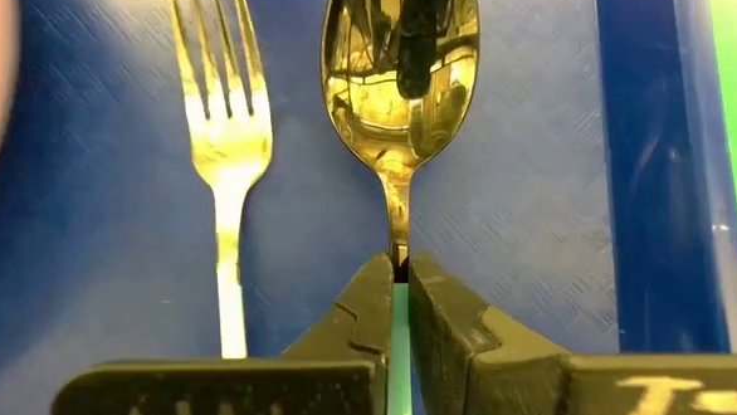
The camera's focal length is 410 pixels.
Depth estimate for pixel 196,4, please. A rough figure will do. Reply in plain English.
Roughly 14 centimetres from the viewpoint.
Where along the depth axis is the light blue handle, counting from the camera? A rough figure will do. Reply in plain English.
Around 10 centimetres.
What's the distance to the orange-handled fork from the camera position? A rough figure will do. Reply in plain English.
14 centimetres or so.
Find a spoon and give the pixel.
400,69
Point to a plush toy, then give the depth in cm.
I can't find the plush toy in this picture.
